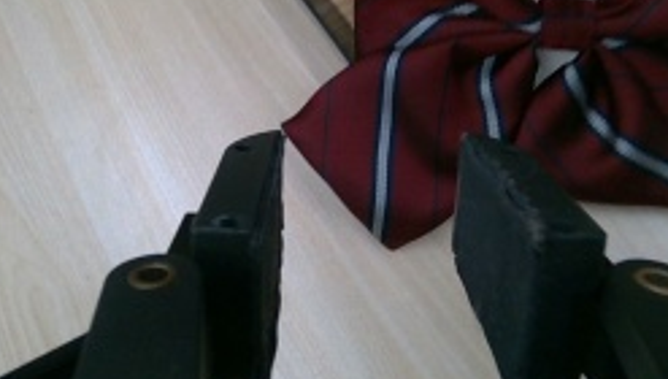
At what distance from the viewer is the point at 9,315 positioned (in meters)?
0.243

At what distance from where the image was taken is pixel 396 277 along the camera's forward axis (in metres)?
0.216

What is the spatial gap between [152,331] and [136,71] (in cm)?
21.1

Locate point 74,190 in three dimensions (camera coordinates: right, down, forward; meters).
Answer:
(-0.110, 0.000, 0.247)

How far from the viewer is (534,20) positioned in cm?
17.4

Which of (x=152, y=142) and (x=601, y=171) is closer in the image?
(x=601, y=171)

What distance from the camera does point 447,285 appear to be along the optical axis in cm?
21.2

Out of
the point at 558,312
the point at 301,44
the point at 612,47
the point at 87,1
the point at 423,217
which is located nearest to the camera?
the point at 558,312

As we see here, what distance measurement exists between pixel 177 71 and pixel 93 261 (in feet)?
0.280

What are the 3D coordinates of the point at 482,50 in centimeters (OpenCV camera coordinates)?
(4.6, -4.3, 18.1)

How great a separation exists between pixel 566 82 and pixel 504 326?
127 millimetres

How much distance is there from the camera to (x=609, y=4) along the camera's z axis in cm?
17.1

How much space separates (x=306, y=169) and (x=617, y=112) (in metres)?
0.110

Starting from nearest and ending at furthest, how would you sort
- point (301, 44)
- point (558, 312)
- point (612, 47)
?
1. point (558, 312)
2. point (612, 47)
3. point (301, 44)

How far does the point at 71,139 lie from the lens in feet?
0.823

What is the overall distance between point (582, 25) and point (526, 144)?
0.041 m

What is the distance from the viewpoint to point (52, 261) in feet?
0.798

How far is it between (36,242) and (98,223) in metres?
0.030

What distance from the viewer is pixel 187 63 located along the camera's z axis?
24.6cm

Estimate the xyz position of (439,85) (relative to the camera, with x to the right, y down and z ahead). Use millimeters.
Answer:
(34, -34, 187)

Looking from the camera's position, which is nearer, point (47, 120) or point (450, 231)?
point (450, 231)

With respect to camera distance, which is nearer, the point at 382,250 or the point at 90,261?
the point at 382,250

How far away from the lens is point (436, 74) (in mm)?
186
